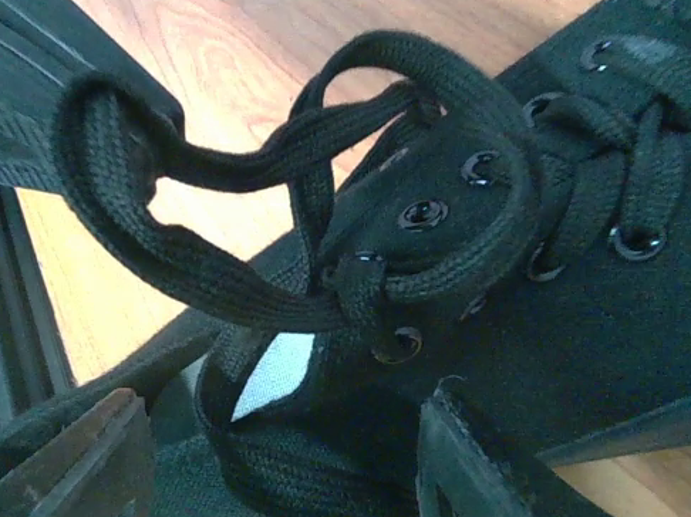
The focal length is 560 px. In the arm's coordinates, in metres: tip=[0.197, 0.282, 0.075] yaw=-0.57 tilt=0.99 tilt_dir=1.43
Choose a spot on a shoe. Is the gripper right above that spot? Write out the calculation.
Shoe: pixel (580, 333)
Going straight down, the gripper lands at: (307, 422)
Offset right in the image: about 0.045 m
Offset up in the image: about 0.015 m
Image right, in the arm's axes = (cos(yaw), sin(yaw)) = (cos(-0.57), sin(-0.57)) = (0.842, -0.540)
Image up, in the arm's axes = (-sin(yaw), cos(yaw)) = (0.540, 0.842)
Move = offset right * image right + offset up * image up = 0.045 * (0.842, -0.540) + 0.015 * (0.540, 0.842) = (0.046, -0.012) m
Goal = tip + move = (0.197, 0.282) + (0.046, -0.012) = (0.243, 0.270) m
Distance to move = sqrt(0.046^2 + (-0.012)^2) = 0.048 m
Lined up (within 0.02 m)? 0.048 >= 0.02, so no
